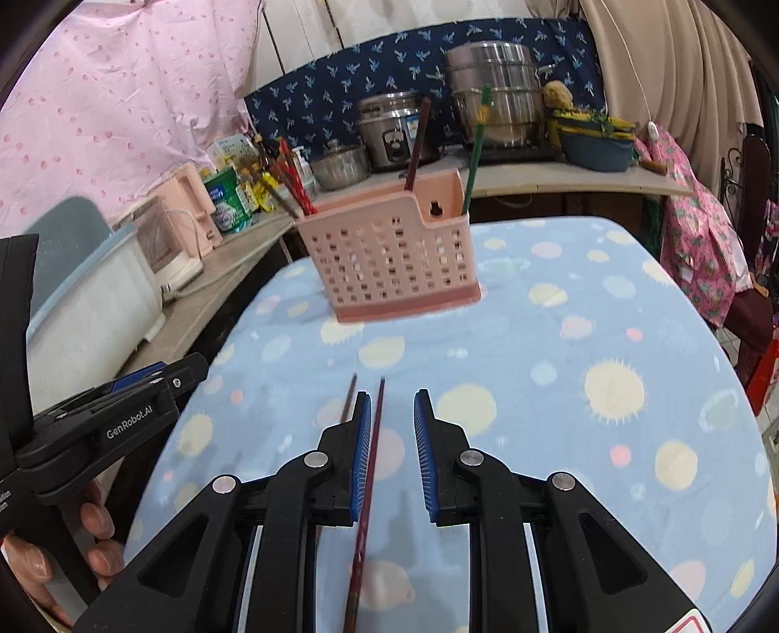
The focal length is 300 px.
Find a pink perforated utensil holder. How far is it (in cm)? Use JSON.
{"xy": [390, 258], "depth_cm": 32.6}
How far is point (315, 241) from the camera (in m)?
0.323
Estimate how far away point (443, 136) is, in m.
1.017
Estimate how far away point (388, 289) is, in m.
0.347
